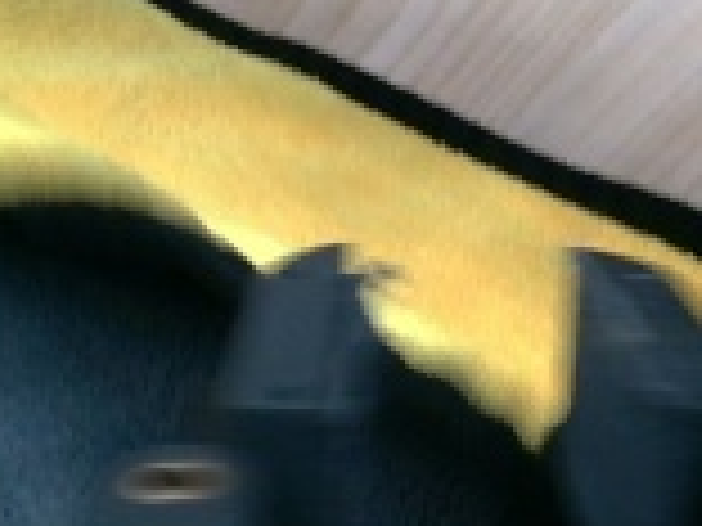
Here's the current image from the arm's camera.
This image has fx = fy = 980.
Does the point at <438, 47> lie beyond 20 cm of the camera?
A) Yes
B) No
A)
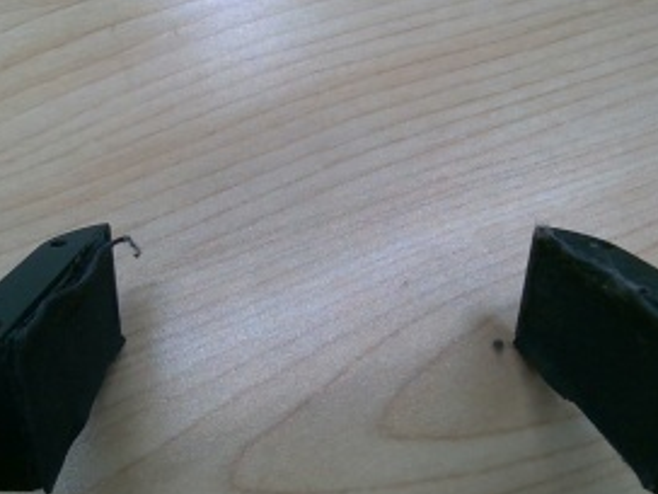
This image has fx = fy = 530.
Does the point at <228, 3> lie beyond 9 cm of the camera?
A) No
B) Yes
B)
